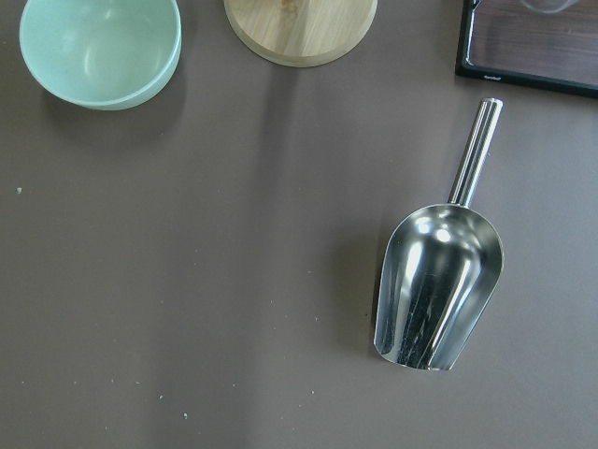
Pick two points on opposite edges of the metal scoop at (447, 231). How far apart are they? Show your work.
Actual size ≈ 8.3 cm
Opposite edges: (409, 215), (502, 255)
Size in pixels = √((502 − 409)² + (255 − 215)²) = 101 px
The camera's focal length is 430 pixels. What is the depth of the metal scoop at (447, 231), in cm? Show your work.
Distance from the camera = focal length × actual size / size in pixels = 430 × 8.3 / 101 = 35.3 cm
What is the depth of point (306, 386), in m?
0.383
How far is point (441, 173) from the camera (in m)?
0.408
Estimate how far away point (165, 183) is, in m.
0.403
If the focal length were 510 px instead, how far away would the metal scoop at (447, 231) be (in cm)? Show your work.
Distance from the camera = focal length × actual size / size in pixels = 510 × 8.3 / 101 = 41.9 cm
